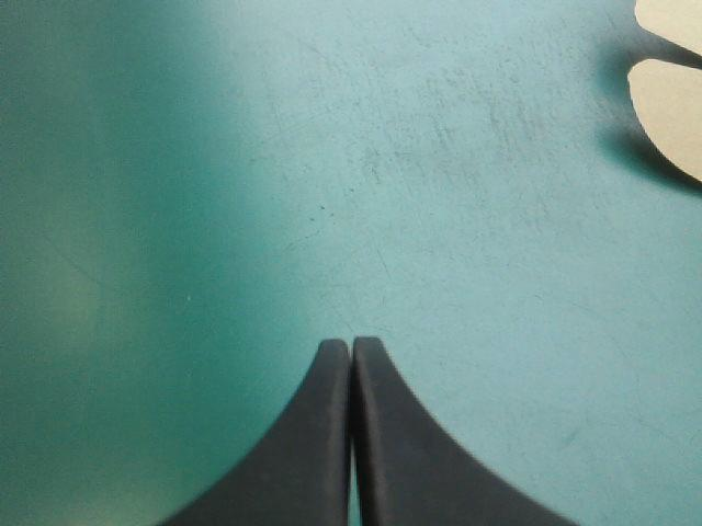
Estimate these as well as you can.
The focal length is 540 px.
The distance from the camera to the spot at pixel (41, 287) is 421 mm.
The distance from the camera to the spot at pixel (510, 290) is 408 mm.
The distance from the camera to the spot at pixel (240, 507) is 62 mm.
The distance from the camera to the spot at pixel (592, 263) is 417 mm.
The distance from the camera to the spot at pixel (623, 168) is 456 mm.
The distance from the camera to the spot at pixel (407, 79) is 512 mm.
